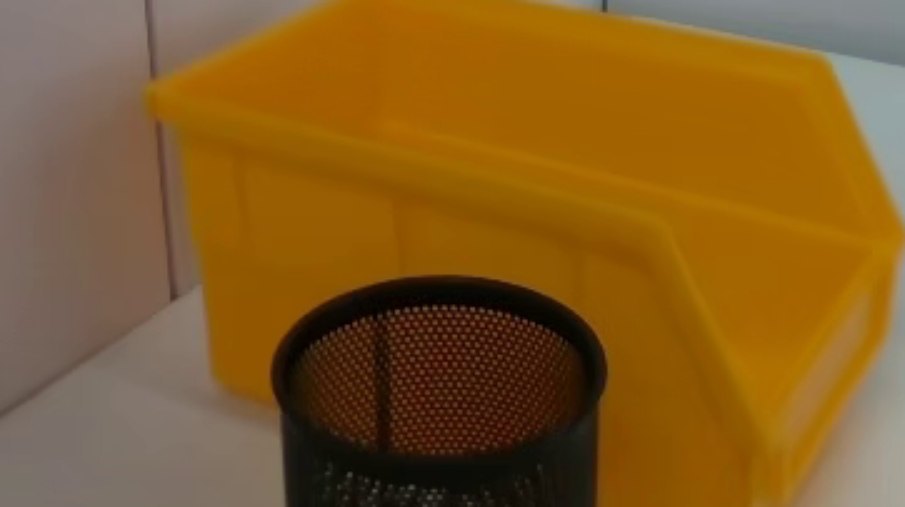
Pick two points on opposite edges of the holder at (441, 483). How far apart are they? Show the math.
Real span ≈ 7.5 cm
Opposite edges: (283, 476), (595, 491)
Span in pixels = √((595 - 283)² + (491 - 476)²) = 312 px
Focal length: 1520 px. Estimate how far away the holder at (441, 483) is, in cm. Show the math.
Distance = focal length · real span / span in pixels = 1520 · 7.5 / 312 = 36.5 cm
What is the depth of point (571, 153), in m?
0.562
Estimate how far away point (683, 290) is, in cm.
41.0
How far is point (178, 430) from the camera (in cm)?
51.6
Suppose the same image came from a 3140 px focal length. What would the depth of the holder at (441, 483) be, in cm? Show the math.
Distance = focal length · real span / span in pixels = 3140 · 7.5 / 312 = 75.5 cm
